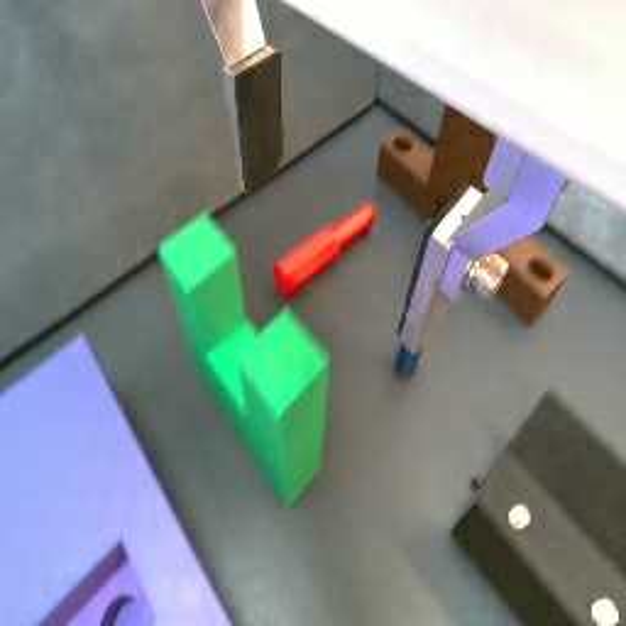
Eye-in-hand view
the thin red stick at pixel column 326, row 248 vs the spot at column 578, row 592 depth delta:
106 mm
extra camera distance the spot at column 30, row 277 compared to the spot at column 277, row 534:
53 mm
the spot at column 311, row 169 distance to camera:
395 mm
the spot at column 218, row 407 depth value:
271 mm
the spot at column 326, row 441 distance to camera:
260 mm
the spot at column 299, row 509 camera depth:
239 mm
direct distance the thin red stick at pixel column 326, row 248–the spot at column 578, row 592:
234 mm
